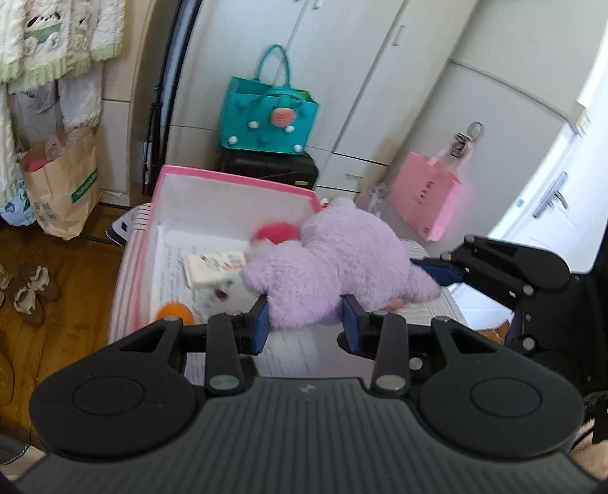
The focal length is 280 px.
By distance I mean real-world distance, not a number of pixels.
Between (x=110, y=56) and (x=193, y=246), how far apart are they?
770mm

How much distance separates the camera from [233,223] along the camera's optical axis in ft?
1.264

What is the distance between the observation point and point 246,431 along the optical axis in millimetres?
42

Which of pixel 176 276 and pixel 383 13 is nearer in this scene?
pixel 176 276

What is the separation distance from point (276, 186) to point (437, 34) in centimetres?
111.6

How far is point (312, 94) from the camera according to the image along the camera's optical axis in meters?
0.983

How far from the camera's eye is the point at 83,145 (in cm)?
72.8

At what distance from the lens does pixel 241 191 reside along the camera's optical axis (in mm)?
354

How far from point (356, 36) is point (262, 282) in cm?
104.8

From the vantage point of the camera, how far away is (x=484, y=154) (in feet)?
2.864

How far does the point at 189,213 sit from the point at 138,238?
0.269 feet

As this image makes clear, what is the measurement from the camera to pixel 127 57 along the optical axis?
2.373ft

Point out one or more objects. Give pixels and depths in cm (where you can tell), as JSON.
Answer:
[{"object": "paper bag", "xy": [61, 182]}, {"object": "orange ball", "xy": [175, 313]}, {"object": "red plush", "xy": [275, 234], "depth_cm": 38.9}, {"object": "black suitcase", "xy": [268, 169], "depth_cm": 90.6}, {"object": "pink gift bag", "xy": [425, 201], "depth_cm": 104.8}, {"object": "teal bag", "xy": [265, 117], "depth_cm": 81.7}]

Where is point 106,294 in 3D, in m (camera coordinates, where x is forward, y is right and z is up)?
(0.843, -0.738, -0.222)

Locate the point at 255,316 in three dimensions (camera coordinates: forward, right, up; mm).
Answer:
(115, -21, -34)

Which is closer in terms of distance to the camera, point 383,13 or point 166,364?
point 166,364

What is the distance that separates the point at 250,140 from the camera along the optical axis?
86.1 centimetres

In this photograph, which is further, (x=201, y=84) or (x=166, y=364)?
(x=201, y=84)
